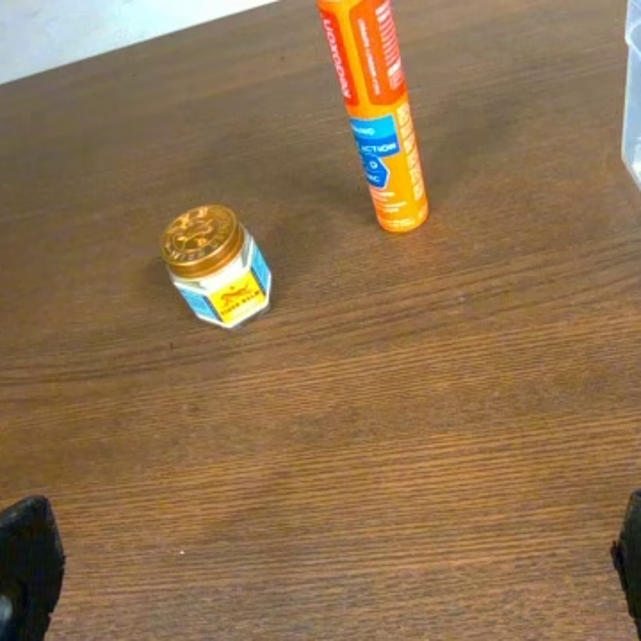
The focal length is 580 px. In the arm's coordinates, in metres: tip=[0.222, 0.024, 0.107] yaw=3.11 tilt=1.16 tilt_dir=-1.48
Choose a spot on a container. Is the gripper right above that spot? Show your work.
Container: pixel (369, 105)
Where the gripper would land: below the image
Gap right in the image ≈ -0.001 m
Gap up in the image ≈ 0.196 m
Image right, in the arm's axes = (cos(yaw), sin(yaw)) = (cos(3.11), sin(3.11)) = (-1.000, 0.032)
Image up, in the arm's axes = (-sin(yaw), cos(yaw)) = (-0.032, -1.000)
Move = gap right × image right + gap up × image up = -0.001 × (-1.000, 0.032) + 0.196 × (-0.032, -1.000) = (-0.005, -0.196) m
Target = tip + move = (0.222, 0.024) + (-0.005, -0.196) = (0.217, -0.172) m
Distance to move = √((-0.005)² + (-0.196)²) = 0.196 m
Lined up (within 0.02 m)? 0.196 ≥ 0.02, so no
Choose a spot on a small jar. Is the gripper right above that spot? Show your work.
Small jar: pixel (210, 251)
Where the gripper would land: below the image
Gap right in the image ≈ -0.082 m
Gap up in the image ≈ 0.155 m
Image right, in the arm's axes = (cos(yaw), sin(yaw)) = (cos(3.11), sin(3.11)) = (-1.000, 0.032)
Image up, in the arm's axes = (-sin(yaw), cos(yaw)) = (-0.032, -1.000)
Move = gap right × image right + gap up × image up = -0.082 × (-1.000, 0.032) + 0.155 × (-0.032, -1.000) = (0.077, -0.158) m
Target = tip + move = (0.222, 0.024) + (0.077, -0.158) = (0.299, -0.134) m
Distance to move = √(0.077² + (-0.158)²) = 0.176 m
Lined up (within 0.02 m)? 0.176 ≥ 0.02, so no
